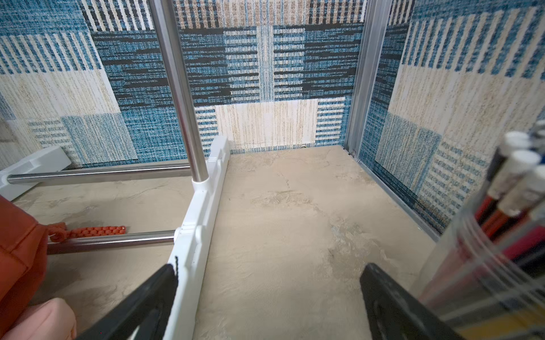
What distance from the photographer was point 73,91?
1.357 ft

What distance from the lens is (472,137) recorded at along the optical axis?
24.6 cm

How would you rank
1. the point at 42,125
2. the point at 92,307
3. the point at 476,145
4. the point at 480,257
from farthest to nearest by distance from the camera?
the point at 42,125 > the point at 476,145 > the point at 92,307 > the point at 480,257

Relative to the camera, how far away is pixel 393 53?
1.210 ft

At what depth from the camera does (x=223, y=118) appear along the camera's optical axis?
1.573 ft

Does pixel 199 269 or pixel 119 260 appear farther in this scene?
pixel 119 260

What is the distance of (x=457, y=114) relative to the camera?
26.0 cm

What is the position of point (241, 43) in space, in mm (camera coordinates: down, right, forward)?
(-251, -59, 411)

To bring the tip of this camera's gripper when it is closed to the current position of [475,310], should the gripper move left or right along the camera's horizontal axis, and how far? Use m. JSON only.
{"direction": "right", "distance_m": 0.092}

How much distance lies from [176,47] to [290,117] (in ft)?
1.061

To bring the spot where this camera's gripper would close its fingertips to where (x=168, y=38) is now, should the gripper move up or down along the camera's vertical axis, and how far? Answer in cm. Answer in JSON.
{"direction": "up", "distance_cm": 18.2}

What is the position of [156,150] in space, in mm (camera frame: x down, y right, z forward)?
(-43, -291, 493)

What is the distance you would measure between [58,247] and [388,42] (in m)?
0.626

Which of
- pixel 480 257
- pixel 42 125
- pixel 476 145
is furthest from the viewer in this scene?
pixel 42 125

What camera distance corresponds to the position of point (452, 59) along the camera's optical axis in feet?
0.856

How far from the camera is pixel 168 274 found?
0.088 meters

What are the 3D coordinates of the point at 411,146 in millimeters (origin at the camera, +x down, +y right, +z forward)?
(-36, 256, 345)

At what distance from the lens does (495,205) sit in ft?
0.258

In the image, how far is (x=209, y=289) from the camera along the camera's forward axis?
22.2cm

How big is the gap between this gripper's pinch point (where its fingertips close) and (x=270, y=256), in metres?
0.172

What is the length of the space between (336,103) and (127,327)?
1.710 ft

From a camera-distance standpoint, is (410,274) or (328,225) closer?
(410,274)

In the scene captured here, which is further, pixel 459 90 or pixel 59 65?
pixel 59 65

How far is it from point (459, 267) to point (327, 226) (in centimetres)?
21.2

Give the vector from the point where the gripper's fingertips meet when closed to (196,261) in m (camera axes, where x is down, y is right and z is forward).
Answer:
(0.046, -0.082, 0.118)

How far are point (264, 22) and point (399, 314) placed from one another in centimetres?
47.1
